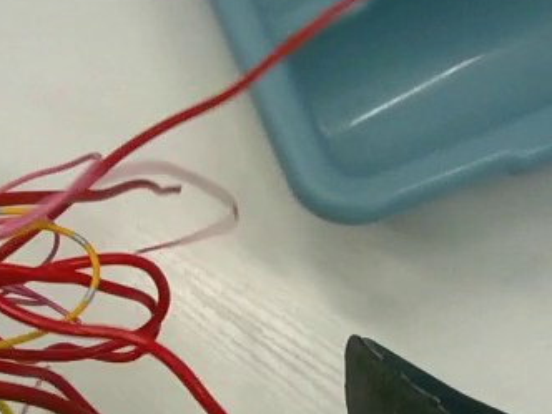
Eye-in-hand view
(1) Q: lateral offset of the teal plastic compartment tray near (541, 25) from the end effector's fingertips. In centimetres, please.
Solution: 20 cm to the right.
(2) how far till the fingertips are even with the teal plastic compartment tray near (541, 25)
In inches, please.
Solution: Approximately 10 in.
